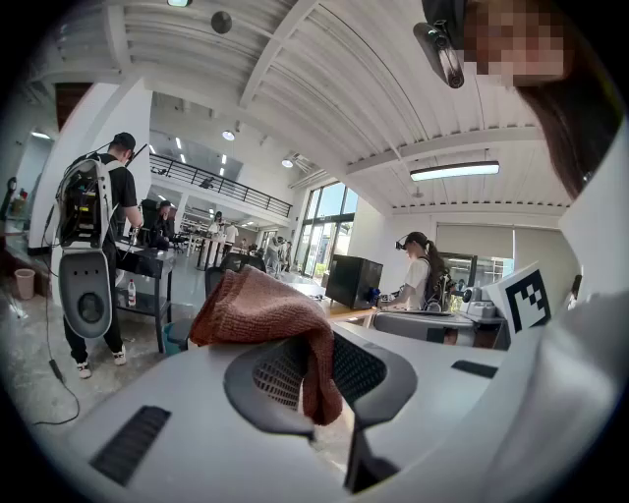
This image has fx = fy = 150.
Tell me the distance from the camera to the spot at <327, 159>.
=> 2.20 m
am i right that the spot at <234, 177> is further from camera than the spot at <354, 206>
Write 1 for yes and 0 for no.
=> 1
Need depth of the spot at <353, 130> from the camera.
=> 1.69 m
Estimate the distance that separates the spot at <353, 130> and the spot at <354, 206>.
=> 3.56 m
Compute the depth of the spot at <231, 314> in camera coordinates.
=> 0.07 m
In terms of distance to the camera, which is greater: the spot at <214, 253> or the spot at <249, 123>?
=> The spot at <214, 253>
